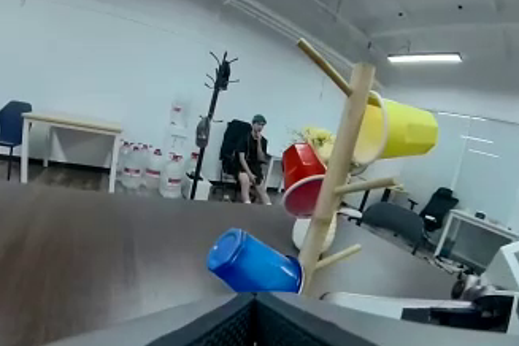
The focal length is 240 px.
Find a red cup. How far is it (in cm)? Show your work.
Pixel: (302, 167)
Endpoints: (303, 143), (303, 216)
Apparent size = 216 - 143 = 73 px
Physical size: about 8.7 cm
Distance from the camera = focal length * physical size / apparent size = 240 * 8.7 / 73 = 28.6 cm
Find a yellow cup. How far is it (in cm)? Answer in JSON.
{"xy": [394, 130], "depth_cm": 19.2}
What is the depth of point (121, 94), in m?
2.803
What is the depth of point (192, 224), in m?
0.565
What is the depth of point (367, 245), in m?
0.701
